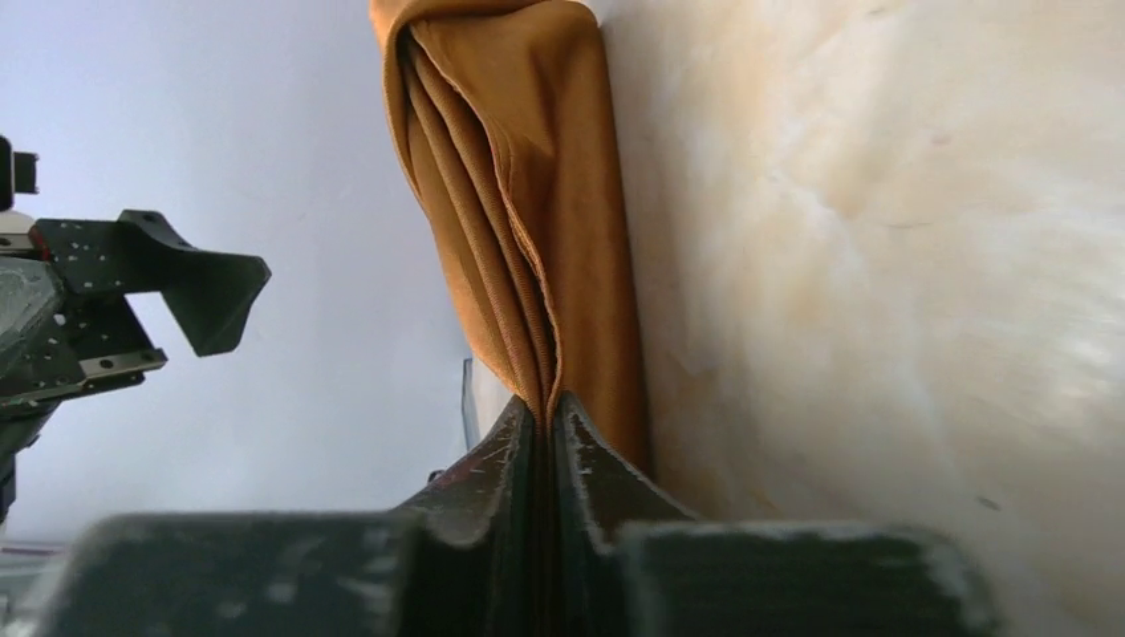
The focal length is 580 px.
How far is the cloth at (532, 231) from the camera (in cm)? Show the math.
Actual size ≈ 5.5 cm
Edge pixels: (436, 244), (624, 220)
Apparent size = sqrt((624 - 436)^2 + (244 - 220)^2) = 190 px
Depth = focal length * actual size / apparent size = 580 * 5.5 / 190 = 16.8 cm
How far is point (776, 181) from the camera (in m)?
0.109
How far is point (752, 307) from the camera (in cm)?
11.7
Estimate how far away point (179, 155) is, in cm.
54.8
